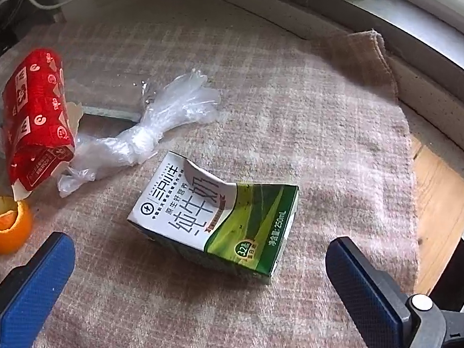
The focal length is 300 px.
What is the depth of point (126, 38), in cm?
48.3
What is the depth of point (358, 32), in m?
0.367
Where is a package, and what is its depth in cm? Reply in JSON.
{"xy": [234, 227], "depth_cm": 20.7}
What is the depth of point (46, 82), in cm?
28.2
